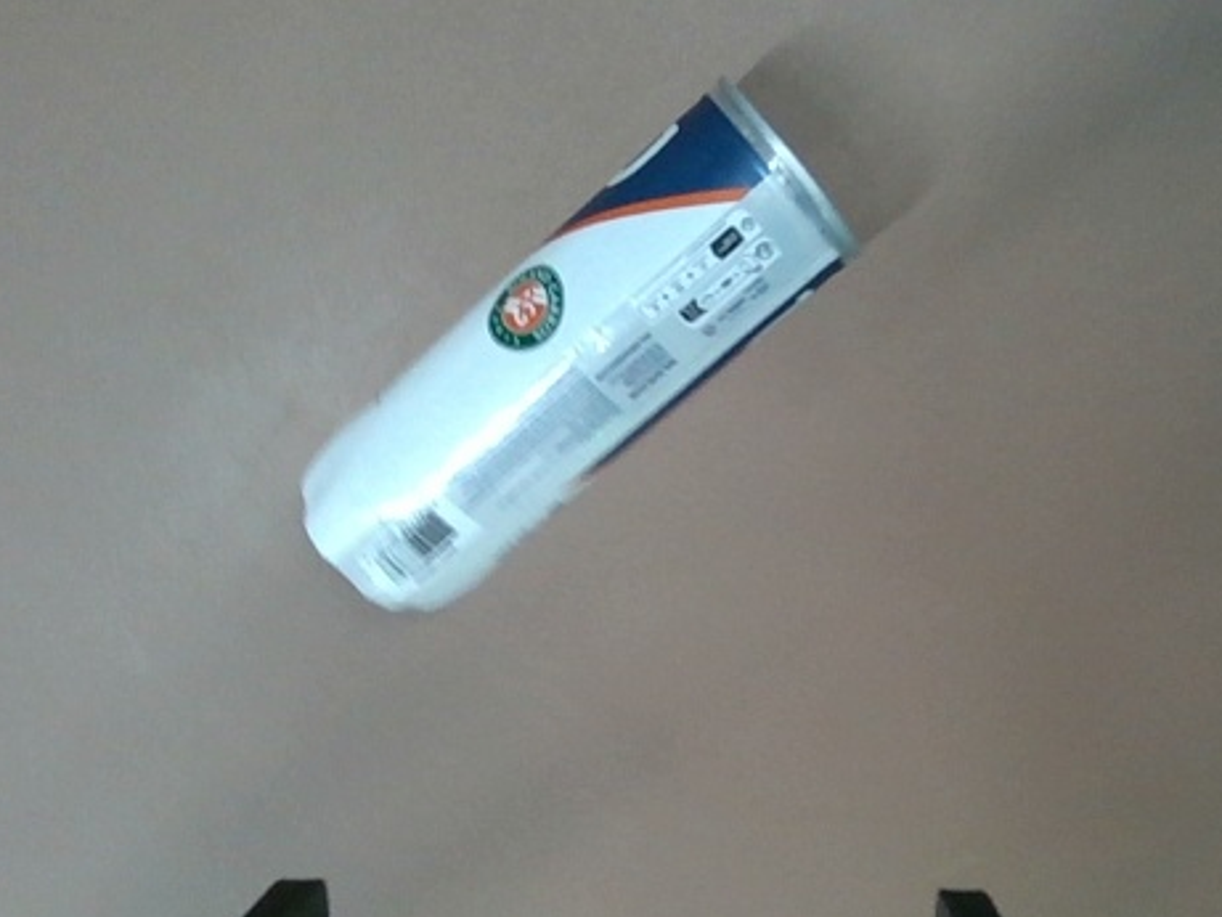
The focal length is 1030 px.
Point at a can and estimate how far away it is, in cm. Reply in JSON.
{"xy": [717, 229], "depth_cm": 31.8}
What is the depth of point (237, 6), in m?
0.364
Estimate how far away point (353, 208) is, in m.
0.389
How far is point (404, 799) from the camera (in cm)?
48.6
